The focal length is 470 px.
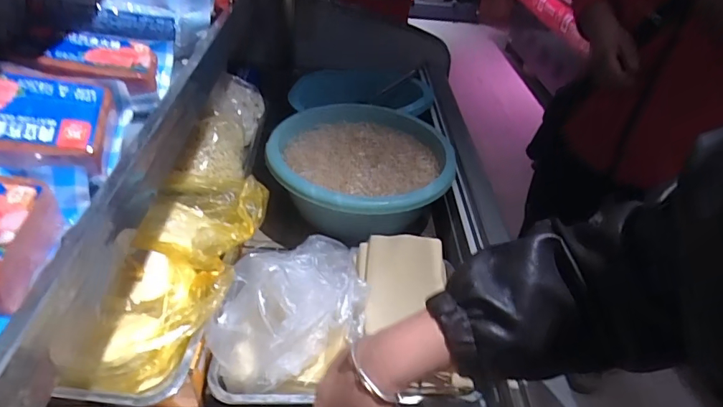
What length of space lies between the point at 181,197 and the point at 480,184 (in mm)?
1558

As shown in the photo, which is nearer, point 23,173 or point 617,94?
point 23,173

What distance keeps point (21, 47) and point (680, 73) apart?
100.1 cm

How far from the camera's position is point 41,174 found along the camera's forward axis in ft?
0.900

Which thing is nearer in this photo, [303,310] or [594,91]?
[303,310]

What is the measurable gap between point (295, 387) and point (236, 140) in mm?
498

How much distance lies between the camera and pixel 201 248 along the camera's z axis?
706 mm

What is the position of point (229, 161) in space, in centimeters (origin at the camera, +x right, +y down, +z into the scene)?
(-25.1, -7.9, 89.6)

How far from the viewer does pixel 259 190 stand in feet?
2.523

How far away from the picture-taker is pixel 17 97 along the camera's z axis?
297 mm

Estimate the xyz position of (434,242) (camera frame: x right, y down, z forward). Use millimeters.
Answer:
(127, 67, 815)

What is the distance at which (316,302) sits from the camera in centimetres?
65.1

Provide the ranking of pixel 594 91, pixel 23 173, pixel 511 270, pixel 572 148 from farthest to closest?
pixel 572 148 → pixel 594 91 → pixel 511 270 → pixel 23 173

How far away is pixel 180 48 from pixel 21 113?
0.218 meters

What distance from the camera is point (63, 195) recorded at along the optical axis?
0.277m

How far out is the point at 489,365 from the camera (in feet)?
1.285

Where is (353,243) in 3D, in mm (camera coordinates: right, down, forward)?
(-15, 75, 873)

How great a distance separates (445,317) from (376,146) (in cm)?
67.4

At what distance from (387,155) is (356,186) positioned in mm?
133

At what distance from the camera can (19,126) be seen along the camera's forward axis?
28.5 cm

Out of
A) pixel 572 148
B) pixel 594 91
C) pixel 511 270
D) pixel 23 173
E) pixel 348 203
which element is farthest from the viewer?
pixel 572 148

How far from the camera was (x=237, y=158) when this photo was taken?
3.030 feet
